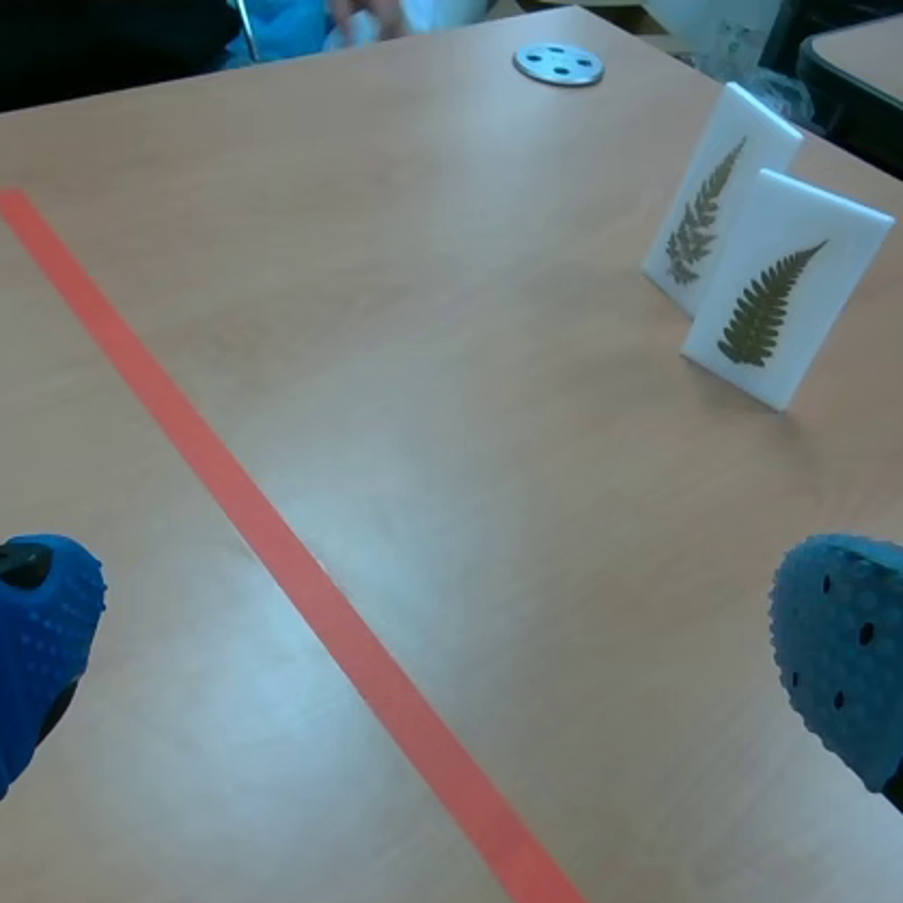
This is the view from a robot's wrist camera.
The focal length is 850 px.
Does nudging the fern card at 802,246 on its left side, as the camera sees it, move it farther or closer, relative to the round metal disc?
1: farther 2: closer
Answer:
1
Would the round metal disc have to move rightward in the image to sit directly above or below the fern card at 802,246?
1: yes 2: no
Answer:
1
With focus locked on the round metal disc, does the fern card at 802,246 sit behind the focus or in front of the focus?
1: in front of the focus 2: behind the focus
Answer:
1
If they were exactly equal in size, which would fill more of the frame: the fern card at 802,246 or the round metal disc?
1: the round metal disc 2: the fern card
Answer:
2
